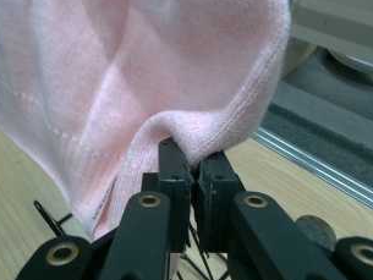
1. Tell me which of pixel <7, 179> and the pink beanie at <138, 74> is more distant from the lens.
Looking at pixel <7, 179> and the pink beanie at <138, 74>, the one further back is pixel <7, 179>.
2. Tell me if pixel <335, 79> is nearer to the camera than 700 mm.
no
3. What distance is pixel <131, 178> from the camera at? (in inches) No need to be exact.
Pixel <131, 178> has a depth from the camera of 5 in.
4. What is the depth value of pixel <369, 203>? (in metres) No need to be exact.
Seen from the camera, pixel <369, 203> lies at a depth of 1.05 m.
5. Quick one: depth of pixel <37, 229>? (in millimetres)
The depth of pixel <37, 229> is 330 mm.
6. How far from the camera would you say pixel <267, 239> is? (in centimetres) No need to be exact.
Measured from the camera, pixel <267, 239> is 6 cm away.
